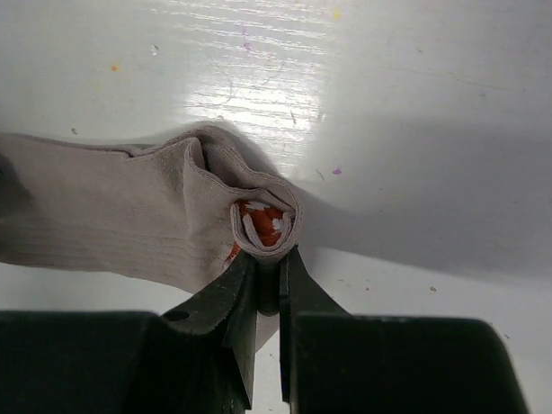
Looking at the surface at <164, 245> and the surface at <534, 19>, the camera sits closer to the surface at <534, 19>.
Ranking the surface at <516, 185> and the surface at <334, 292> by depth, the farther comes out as the surface at <334, 292>.
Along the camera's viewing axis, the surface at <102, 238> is 7.6 inches out.
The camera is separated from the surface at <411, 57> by 4.2 inches.
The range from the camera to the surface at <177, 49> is 5.1 inches.
